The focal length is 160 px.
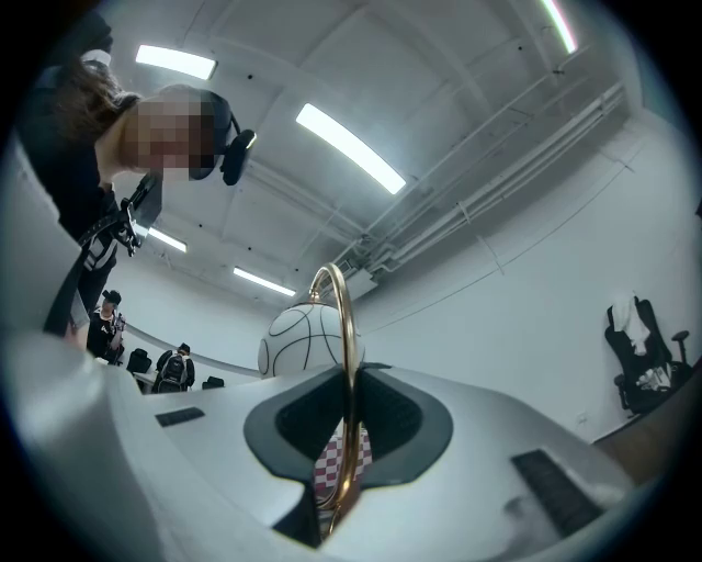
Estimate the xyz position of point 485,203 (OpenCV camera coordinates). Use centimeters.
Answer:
(153.5, -87.1, 149.9)

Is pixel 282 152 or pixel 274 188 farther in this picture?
pixel 274 188

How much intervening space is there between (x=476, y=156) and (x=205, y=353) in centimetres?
575.4

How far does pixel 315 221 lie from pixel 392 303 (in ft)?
5.913

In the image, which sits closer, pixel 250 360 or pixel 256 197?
pixel 256 197

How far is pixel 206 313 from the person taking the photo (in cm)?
282.1

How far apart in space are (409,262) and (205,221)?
3751 millimetres

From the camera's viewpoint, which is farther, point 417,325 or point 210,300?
point 210,300

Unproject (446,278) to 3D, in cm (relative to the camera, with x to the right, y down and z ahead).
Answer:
(128.9, -1.3, 206.3)

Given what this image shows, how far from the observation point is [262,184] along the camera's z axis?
6.574 ft

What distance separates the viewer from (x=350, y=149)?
124.1 centimetres

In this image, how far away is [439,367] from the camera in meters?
1.700

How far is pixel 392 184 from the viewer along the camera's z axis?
4.910ft

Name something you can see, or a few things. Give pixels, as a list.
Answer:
- globe [295, 336]

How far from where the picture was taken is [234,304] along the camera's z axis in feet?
10.964

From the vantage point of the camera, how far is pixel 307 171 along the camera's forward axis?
6.600 feet

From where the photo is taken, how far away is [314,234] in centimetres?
275.4

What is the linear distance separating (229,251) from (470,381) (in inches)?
169.63
